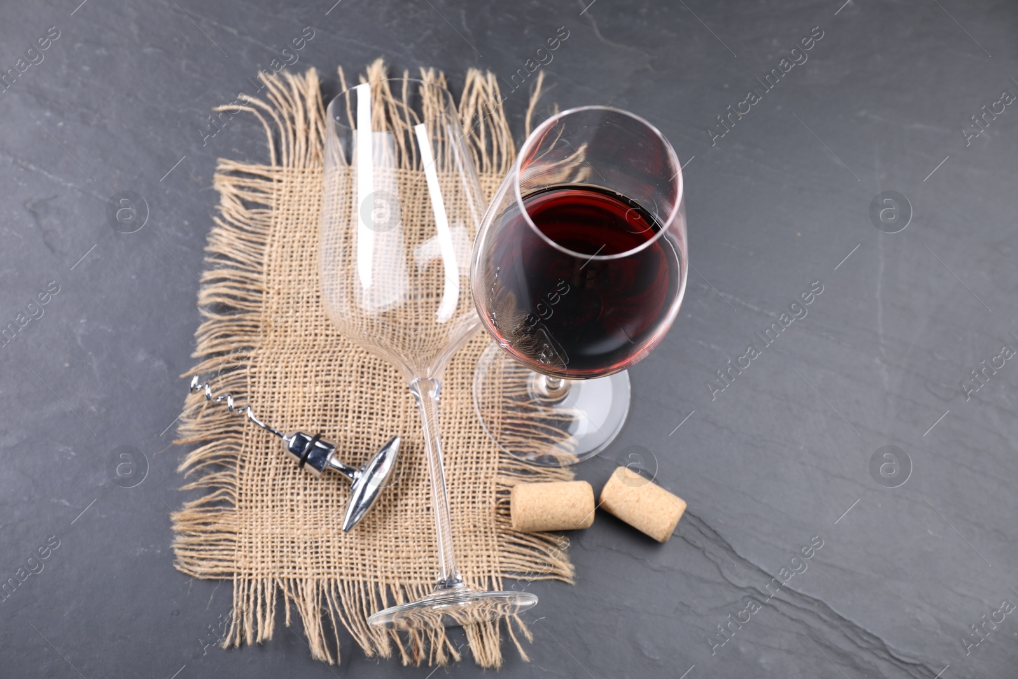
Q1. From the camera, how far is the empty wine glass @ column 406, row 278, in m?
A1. Roughly 0.425 m.

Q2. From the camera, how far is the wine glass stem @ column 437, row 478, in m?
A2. Roughly 0.483 m.

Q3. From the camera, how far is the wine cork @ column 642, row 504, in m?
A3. Roughly 0.501 m.

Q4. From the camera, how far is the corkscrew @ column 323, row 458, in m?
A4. Roughly 0.500 m.

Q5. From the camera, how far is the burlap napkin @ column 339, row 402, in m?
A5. Roughly 0.522 m.

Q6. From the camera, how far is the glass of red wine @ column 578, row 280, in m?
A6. Roughly 0.364 m.

